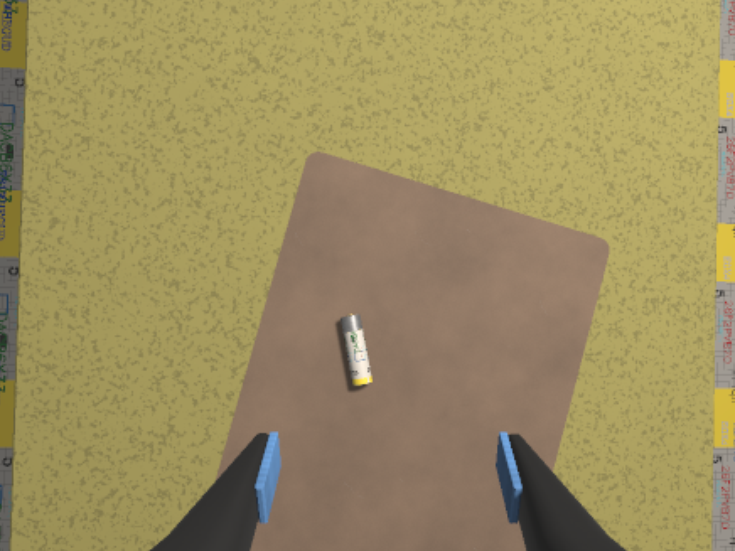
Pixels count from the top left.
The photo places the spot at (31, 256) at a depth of 440 mm.
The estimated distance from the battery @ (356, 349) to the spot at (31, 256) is 234 mm.
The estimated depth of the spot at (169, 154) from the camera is 454 mm.
